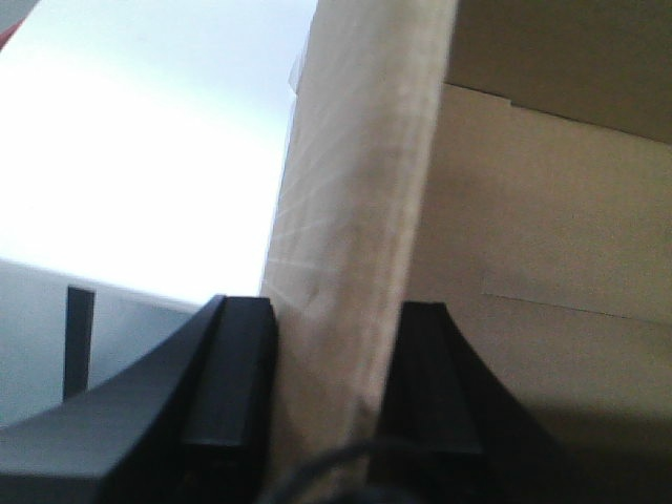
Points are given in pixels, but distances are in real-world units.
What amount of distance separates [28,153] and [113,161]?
0.077 m

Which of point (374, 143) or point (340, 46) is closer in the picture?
point (374, 143)

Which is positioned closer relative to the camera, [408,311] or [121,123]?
[408,311]

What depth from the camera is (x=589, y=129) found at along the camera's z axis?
1.216ft

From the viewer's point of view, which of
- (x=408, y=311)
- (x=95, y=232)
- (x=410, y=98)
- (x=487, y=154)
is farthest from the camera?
(x=95, y=232)

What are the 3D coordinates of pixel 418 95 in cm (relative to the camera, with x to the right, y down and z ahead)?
(1.3, -1.8, 7.1)

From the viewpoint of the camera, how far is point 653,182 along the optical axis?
374mm

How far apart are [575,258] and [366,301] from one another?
0.320 meters

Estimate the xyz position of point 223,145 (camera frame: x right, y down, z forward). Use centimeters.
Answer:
(-10.5, -8.8, 54.9)

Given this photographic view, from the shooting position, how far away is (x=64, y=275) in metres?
0.458

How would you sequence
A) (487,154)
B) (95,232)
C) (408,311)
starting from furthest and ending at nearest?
(95,232), (487,154), (408,311)

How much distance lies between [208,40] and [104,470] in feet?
2.024

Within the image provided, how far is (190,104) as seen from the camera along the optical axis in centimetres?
56.7

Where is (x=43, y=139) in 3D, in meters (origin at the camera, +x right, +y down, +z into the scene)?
(-0.274, -0.088, 0.517)

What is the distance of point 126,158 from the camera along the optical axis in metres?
0.520

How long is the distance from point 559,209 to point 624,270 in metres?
0.060

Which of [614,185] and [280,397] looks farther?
[614,185]

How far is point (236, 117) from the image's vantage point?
0.570 meters

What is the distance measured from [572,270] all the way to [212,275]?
0.301 metres

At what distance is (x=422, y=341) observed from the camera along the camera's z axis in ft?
0.302

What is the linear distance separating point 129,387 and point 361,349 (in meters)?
0.034

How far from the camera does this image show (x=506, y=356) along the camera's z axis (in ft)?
1.073

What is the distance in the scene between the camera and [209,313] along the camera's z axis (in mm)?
102
